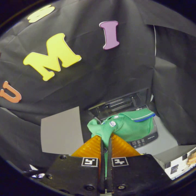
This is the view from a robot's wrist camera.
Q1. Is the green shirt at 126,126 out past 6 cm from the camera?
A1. yes

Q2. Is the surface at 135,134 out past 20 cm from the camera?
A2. no

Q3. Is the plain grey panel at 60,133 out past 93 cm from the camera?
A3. no

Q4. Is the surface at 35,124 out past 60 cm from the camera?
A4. yes

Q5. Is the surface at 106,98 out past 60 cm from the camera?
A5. yes

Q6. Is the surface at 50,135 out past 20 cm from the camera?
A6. yes

